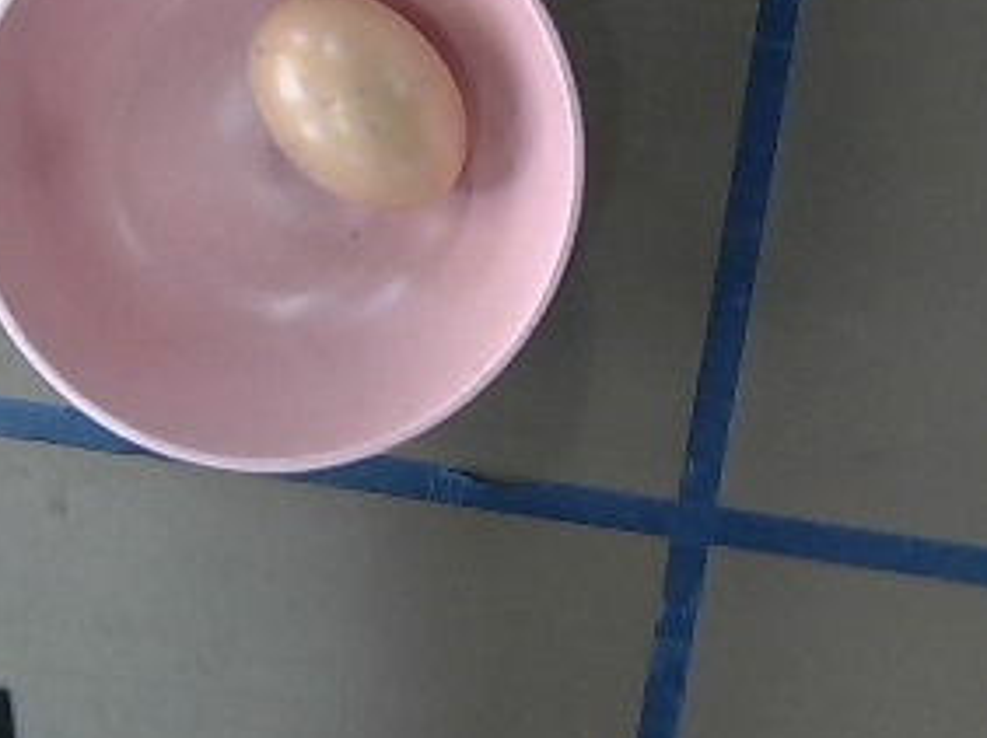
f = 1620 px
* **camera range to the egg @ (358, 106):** 14.8 inches
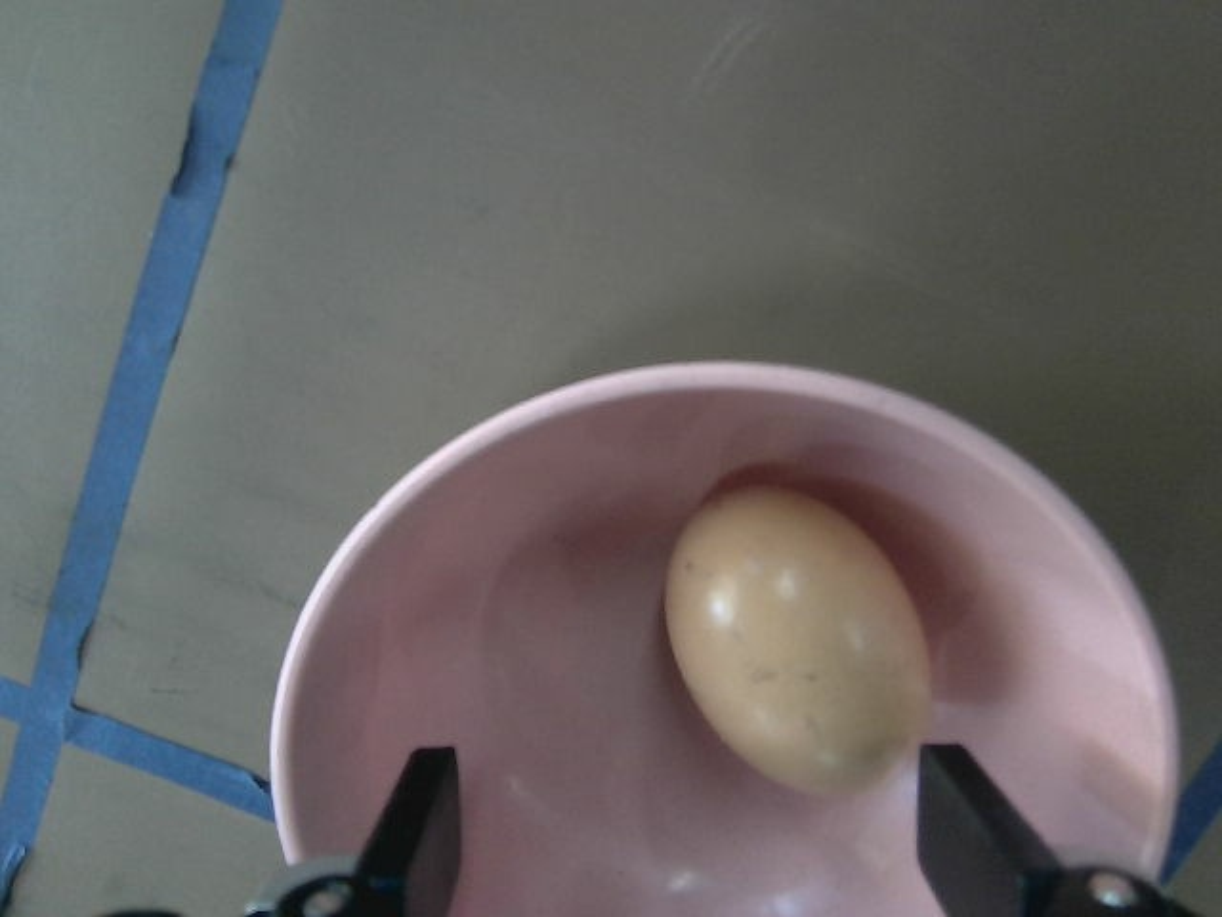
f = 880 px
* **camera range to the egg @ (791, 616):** 5.8 inches
